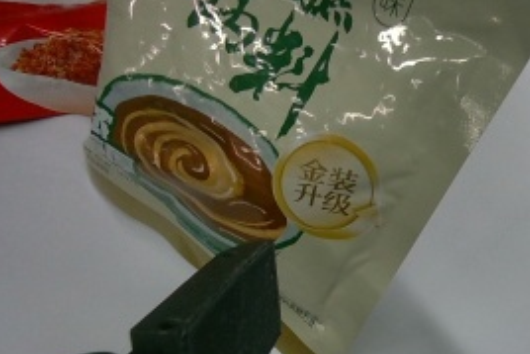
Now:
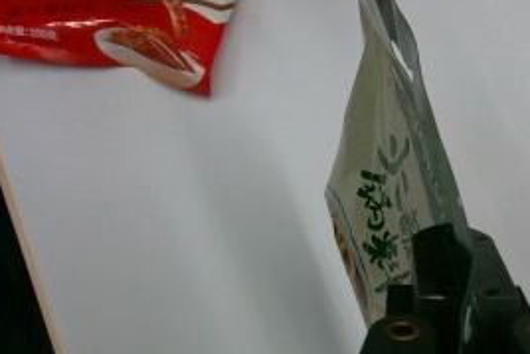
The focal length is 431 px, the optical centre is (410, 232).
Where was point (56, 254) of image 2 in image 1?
out of view
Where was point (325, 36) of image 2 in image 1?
hidden
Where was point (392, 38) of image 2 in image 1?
moved
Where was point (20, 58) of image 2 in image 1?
out of view
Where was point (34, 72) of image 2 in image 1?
out of view
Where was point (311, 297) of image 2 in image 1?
out of view
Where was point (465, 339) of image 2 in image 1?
moved
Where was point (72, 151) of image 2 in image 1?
out of view
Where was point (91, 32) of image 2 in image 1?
out of view
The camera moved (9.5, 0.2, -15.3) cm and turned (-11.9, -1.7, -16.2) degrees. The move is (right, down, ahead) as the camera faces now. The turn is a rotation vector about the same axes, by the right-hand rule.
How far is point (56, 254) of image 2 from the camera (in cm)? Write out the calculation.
Same point in image 1: out of view, so can't triangulate
Depth: about 27.6 cm
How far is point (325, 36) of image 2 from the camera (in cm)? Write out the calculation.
Same point in image 1: hidden, so can't triangulate
Depth: about 36.3 cm
